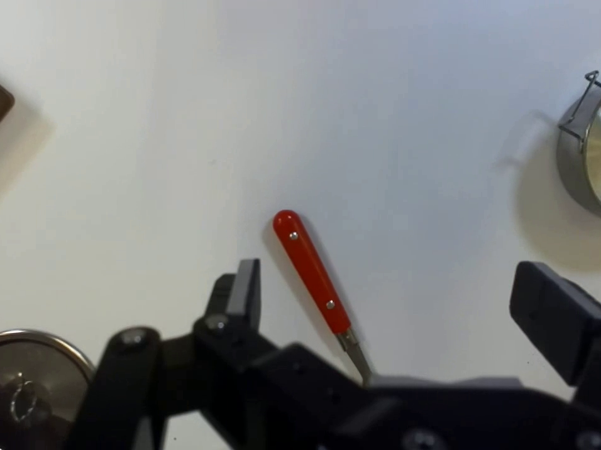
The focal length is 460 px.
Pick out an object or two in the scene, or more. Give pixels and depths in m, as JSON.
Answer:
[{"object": "lid", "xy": [21, 391], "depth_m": 0.304}, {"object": "red handle", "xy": [310, 271], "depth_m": 0.289}]

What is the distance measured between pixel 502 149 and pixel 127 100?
0.233 metres

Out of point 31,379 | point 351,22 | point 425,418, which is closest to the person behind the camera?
point 425,418

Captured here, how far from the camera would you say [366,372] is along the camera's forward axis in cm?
30.4

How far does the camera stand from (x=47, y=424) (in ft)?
1.013

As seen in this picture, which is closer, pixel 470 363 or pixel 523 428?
pixel 523 428

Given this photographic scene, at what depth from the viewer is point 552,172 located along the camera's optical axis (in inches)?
11.61

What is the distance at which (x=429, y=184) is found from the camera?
11.53 inches

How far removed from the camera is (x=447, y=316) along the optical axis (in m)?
0.307

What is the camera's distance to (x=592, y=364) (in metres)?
0.095

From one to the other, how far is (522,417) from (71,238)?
0.899 feet

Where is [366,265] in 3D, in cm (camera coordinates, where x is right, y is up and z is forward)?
(4.3, -2.6, 29.9)

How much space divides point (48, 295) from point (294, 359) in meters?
0.255

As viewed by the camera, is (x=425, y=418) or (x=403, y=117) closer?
(x=425, y=418)

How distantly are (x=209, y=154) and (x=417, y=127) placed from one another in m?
0.130

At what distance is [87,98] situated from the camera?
0.275m

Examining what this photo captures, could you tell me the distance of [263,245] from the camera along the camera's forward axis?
294 mm

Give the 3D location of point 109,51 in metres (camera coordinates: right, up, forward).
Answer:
(-0.113, 0.103, 0.272)
